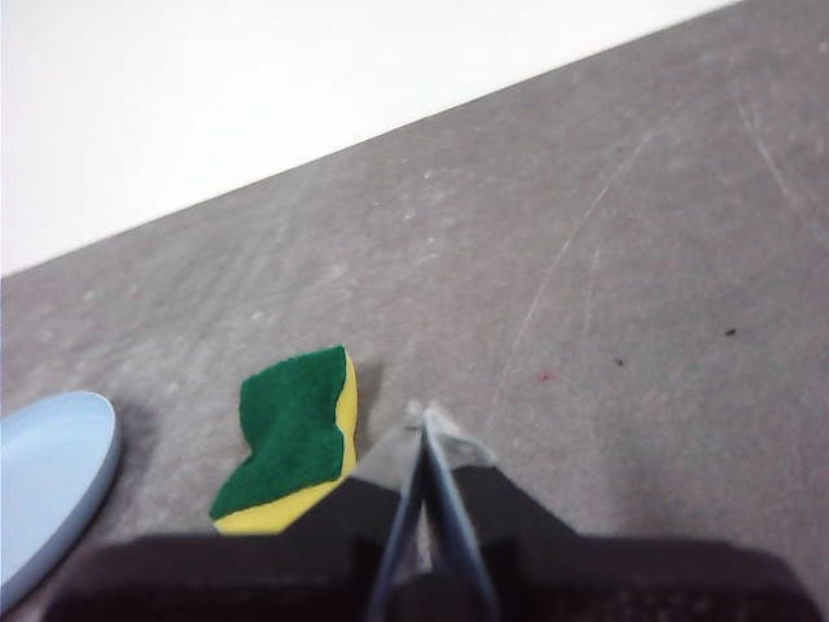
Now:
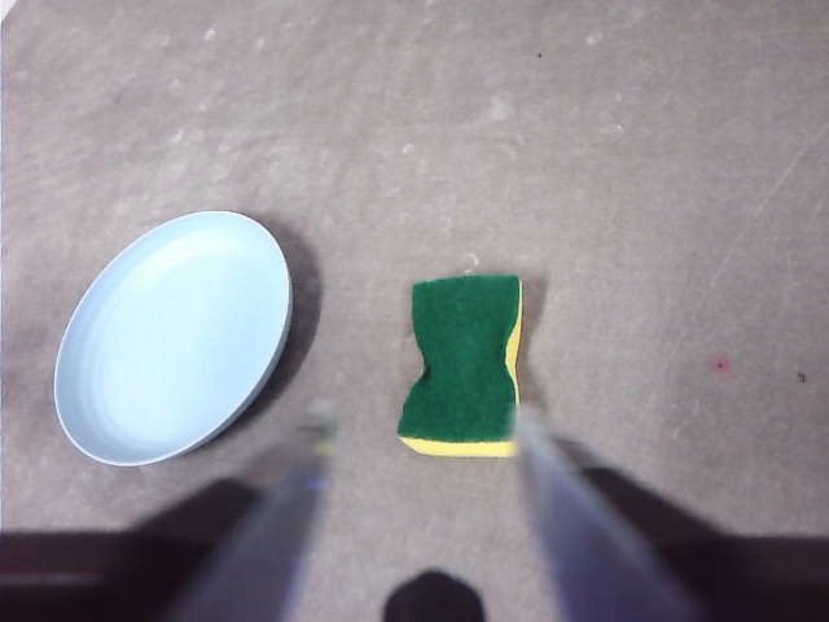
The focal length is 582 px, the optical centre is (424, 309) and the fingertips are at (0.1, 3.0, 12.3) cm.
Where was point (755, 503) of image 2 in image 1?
[608, 475]
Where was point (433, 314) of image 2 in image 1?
[258, 397]
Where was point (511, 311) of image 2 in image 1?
[338, 373]
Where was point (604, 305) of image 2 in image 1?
[435, 366]
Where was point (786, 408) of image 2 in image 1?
[613, 389]
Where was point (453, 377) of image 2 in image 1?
[276, 441]
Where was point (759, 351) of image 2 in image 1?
[577, 356]
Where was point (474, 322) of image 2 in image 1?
[299, 389]
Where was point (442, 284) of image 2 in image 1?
[268, 371]
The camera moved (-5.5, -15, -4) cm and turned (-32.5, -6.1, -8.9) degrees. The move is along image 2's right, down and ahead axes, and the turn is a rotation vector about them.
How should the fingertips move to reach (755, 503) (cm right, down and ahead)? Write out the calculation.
In image 1: (608, 475)
Lens distortion: small
With the camera's turn undone = (608, 475) rotated by (32.5, 6.1, 8.9) degrees = (675, 170)
Disparity in y = 170 - 503 = -333 px
Pixels from centre = 170 - 309 = -139 px
Depth = (focal length · move down - pixels from centre · move ahead) / disparity = (582 · (-15) - (-139) · (-4)) / (-333) = (-8730 - 556) / (-333) = -9286 / (-333) = 27.9 cm
Right of the camera ≈ 15.7 cm
Down from the camera ≈ 9.2 cm
Offset = (right, down, depth) - fingertips = (15.7, 9.2, 27.9) - (0.1, 3.0, 12.3) = (15.6, 6.2, 15.6) cm
If I closed now, would that point be between the fingertips? no
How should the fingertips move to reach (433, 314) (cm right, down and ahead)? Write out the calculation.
In image 1: (258, 397)
Lens distortion: small
With the camera's turn undone = (258, 397) rotated by (32.5, 6.1, 8.9) degrees = (328, 29)
Disparity in y = 29 - 314 = -285 px
Pixels from centre = 29 - 309 = -280 px
Depth = (focal length · move down - pixels from centre · move ahead) / disparity = (582 · (-15) - (-280) · (-4)) / (-285) = (-8730 - 1120) / (-285) = -9850 / (-285) = 34.6 cm
Right of the camera = (x - centre x) · depth / focal length = (433 - 424) · 34.6 / 582 = 0.5 cm
Down from the camera = (y - centre y) · depth / focal length = (314 - 309) · 34.6 / 582 = 0.3 cm
Offset = (right, down, depth) - fingertips = (0.5, 0.3, 34.6) - (0.1, 3.0, 12.3) = (0.4, -2.7, 22.3) cm
If I closed now, would that point be between the fingertips? no
